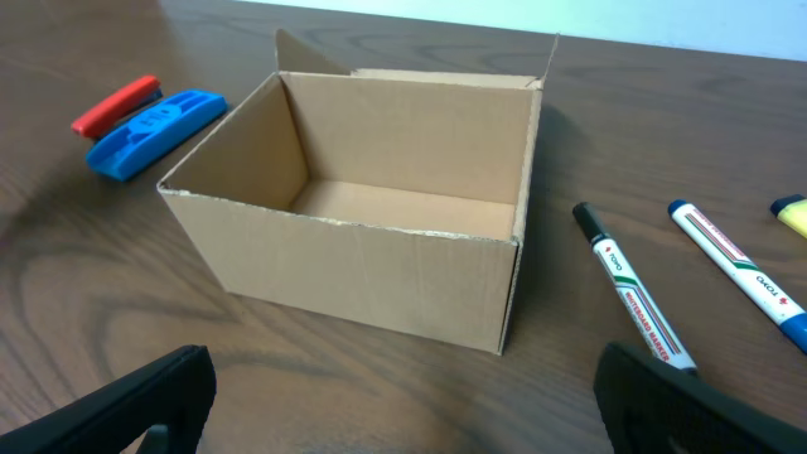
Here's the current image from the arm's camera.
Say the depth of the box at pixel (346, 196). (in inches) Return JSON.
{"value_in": 13.5}

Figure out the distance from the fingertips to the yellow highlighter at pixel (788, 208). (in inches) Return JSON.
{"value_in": 13.0}

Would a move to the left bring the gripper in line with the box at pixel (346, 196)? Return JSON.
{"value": true}

